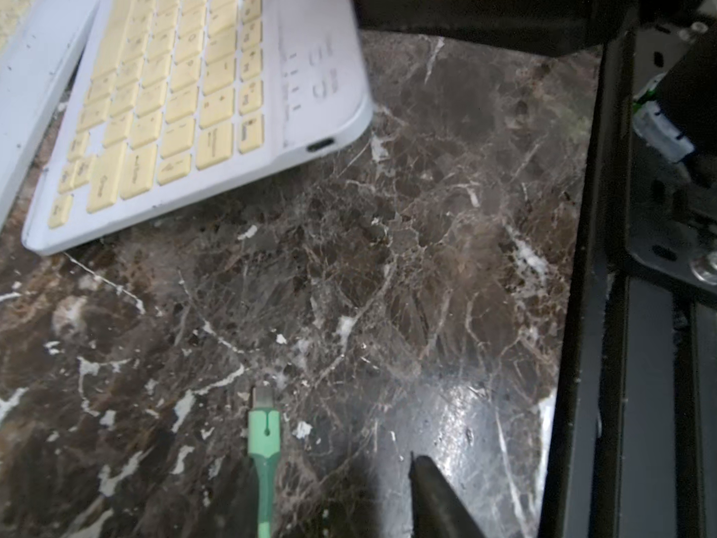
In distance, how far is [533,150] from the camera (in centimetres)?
20.1

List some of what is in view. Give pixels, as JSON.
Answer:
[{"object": "green cable plug", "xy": [264, 416]}]

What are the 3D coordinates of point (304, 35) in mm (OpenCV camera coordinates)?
(-20, -78, 124)

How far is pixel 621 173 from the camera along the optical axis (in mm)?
191

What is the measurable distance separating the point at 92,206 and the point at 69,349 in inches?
2.04

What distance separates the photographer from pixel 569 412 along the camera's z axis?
0.14 meters

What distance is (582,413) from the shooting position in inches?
5.46

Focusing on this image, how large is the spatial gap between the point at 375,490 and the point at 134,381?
9.5 centimetres

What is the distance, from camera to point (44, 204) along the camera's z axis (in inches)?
5.31

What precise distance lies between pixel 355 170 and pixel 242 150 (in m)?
0.07

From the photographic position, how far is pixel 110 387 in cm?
11.7

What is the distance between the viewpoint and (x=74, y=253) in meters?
0.14

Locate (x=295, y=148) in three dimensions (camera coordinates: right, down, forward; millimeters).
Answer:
(-19, -34, 104)

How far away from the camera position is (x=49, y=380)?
0.12 meters

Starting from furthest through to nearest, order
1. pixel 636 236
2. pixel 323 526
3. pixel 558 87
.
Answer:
pixel 558 87 > pixel 636 236 > pixel 323 526

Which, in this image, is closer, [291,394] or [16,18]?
[291,394]

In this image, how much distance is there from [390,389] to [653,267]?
5.09 inches

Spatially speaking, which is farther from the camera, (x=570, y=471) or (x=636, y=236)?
(x=636, y=236)
